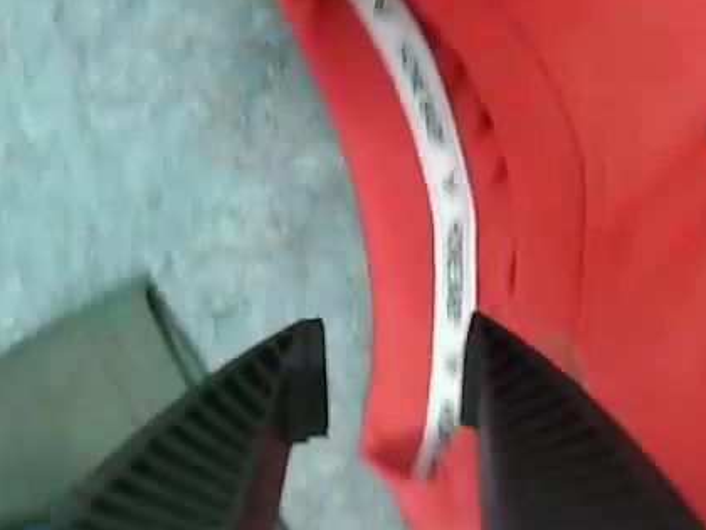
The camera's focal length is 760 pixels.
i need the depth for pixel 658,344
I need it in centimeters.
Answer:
17.5
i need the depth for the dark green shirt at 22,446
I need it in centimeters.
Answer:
19.8
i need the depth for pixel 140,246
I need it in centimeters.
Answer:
19.6
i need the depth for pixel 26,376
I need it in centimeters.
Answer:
19.7
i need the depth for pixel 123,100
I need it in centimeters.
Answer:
18.9
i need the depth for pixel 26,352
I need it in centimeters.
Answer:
20.1
